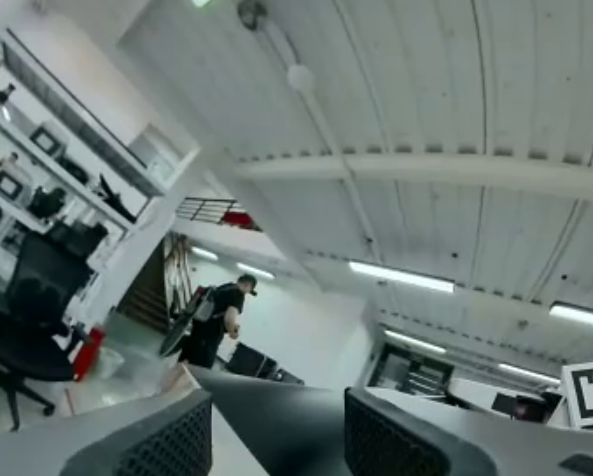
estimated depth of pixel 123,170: 2.108 meters
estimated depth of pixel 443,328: 4.452 meters
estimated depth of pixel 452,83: 1.365 meters
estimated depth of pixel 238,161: 3.157 meters
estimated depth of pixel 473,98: 1.370 meters
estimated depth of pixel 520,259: 2.155 meters
